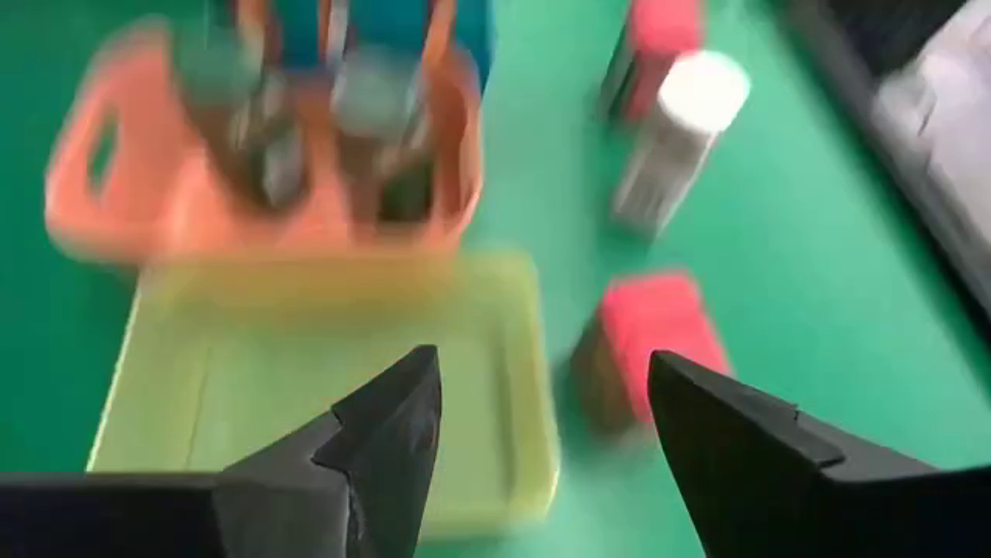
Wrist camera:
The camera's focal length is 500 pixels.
After a vertical cut through the gripper's center, which piece, right or left, should I keep to hold on to the white-lidded jar?
=> right
Where, left or right, would the white-lidded jar be in a left-right mirrored copy of the picture?
=> left
